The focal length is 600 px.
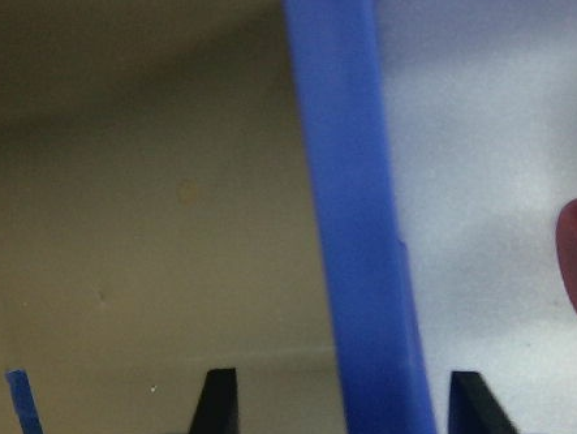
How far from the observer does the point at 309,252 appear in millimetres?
229

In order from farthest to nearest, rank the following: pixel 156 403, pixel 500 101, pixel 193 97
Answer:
pixel 156 403, pixel 193 97, pixel 500 101

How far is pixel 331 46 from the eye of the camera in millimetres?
81

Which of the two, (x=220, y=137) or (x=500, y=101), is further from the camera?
(x=220, y=137)

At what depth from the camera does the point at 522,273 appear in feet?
0.639

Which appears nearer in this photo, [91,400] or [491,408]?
[491,408]

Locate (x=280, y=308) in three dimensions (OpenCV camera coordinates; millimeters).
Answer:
(-3, 36, 236)

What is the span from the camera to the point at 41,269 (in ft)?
0.810

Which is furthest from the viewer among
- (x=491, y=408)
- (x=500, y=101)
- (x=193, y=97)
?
(x=193, y=97)

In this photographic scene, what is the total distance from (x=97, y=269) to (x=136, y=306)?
0.86 inches

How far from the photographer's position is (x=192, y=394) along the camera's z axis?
0.822ft

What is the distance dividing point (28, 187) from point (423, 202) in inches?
6.07

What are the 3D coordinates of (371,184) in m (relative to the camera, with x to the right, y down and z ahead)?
(0.012, -0.005, 0.086)

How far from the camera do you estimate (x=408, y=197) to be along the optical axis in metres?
0.194

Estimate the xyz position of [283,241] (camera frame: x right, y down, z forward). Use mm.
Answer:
(-2, 9, 230)

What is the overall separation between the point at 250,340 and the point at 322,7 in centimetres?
18.0

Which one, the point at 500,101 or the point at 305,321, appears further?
the point at 305,321

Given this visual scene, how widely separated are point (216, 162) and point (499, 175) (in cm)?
10.0

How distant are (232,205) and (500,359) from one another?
0.359 ft

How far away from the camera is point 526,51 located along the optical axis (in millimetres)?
180

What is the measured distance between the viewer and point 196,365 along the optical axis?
9.74 inches

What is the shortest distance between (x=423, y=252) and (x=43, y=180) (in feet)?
0.489

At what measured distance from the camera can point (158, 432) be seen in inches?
10.14
